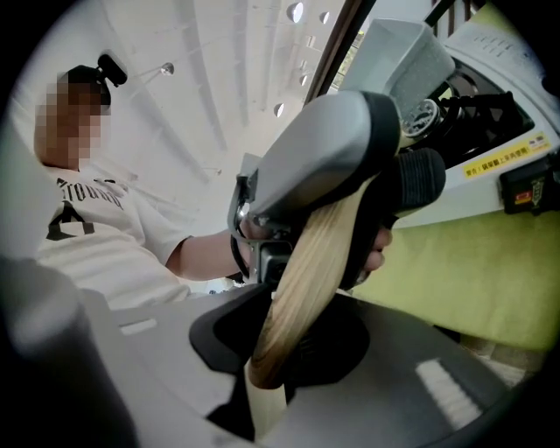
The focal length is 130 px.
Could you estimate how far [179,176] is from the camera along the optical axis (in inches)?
115.66

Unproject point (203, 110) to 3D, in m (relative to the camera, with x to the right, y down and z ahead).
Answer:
(-2.156, -2.976, 2.686)

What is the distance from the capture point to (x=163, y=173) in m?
2.318

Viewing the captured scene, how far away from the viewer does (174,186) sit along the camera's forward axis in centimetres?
285.1

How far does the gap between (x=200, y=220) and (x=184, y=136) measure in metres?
2.866

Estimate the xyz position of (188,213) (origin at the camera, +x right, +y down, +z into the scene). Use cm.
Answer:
(-308.6, -21.0, 382.6)

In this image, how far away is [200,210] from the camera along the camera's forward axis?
14.287ft

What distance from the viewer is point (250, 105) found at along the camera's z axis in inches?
165.69

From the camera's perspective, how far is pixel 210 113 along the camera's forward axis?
2.958 m

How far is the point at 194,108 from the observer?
7.818ft

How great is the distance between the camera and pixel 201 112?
2667 mm

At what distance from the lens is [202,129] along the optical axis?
10.034 feet

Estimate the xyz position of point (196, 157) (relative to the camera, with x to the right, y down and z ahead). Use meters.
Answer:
(-2.572, -1.844, 3.352)
